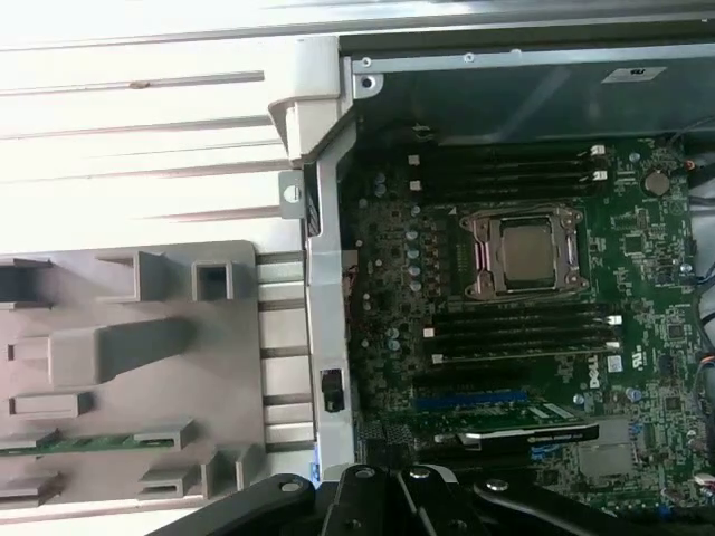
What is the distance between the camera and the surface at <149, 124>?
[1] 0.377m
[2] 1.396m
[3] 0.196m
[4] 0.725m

1

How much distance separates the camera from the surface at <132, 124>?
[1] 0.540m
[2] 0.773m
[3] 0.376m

3

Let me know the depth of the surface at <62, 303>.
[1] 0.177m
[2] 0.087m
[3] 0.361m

3

